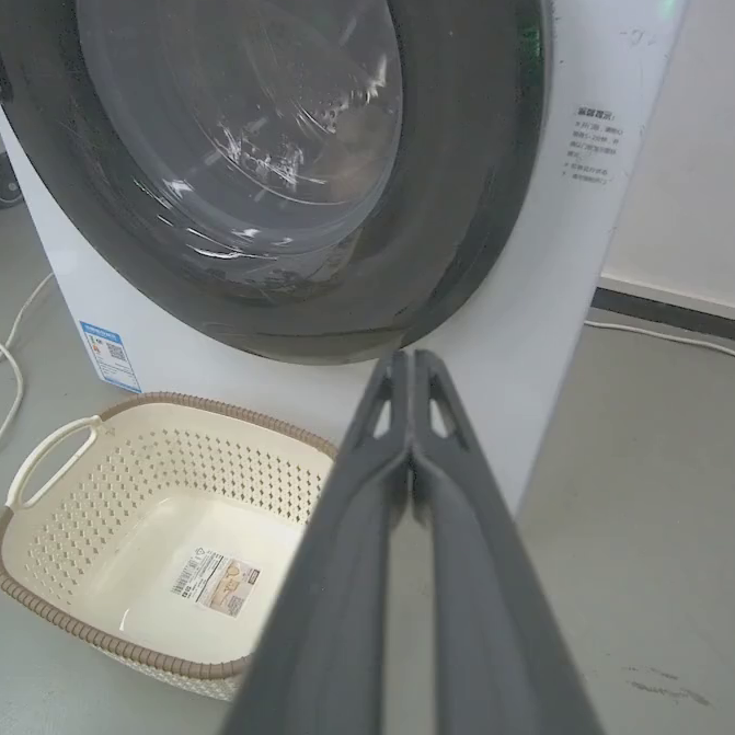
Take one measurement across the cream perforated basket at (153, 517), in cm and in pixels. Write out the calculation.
Physical span ≈ 25.4 cm
Endpoints: (97, 648), (204, 400)
Span in the image = √((204 − 97)² + (648 − 400)²) = 270 px
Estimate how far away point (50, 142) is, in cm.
49.0
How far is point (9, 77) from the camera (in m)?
0.459
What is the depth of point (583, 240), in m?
0.378
